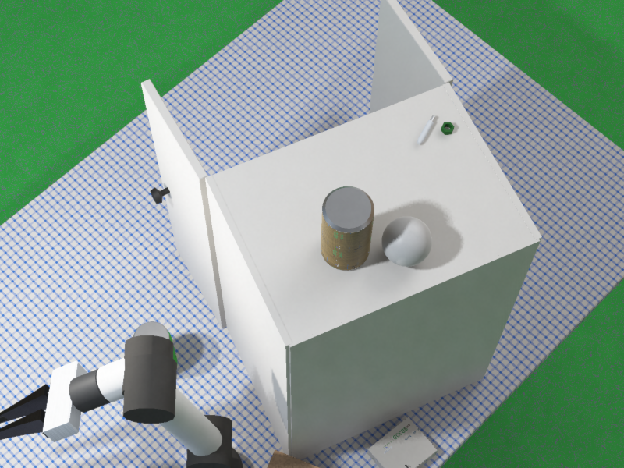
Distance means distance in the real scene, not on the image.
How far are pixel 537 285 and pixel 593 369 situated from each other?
2.557 ft

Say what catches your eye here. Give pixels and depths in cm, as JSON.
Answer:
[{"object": "ball", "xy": [406, 241], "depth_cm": 155.0}, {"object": "plug", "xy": [426, 130], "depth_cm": 168.8}]

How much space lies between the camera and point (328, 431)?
1982mm

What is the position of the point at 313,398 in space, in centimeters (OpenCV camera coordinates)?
(0.3, 24.5, 178.7)

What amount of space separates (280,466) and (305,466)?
4.1cm

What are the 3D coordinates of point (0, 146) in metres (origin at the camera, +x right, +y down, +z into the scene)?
(-0.821, -0.231, 3.160)

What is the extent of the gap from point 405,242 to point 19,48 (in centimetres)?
204.3

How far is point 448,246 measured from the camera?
1.618 metres

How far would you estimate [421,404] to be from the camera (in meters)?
2.094

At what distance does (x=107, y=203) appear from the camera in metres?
2.272

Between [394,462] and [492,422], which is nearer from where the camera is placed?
[394,462]

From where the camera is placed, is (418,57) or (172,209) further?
(172,209)

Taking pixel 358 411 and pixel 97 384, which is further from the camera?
pixel 358 411

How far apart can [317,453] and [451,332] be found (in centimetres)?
39.8

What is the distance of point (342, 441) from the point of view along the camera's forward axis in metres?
2.071

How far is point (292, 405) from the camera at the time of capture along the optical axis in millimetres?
1774

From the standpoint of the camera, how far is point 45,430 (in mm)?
1725

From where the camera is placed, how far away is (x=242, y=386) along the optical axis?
2115mm
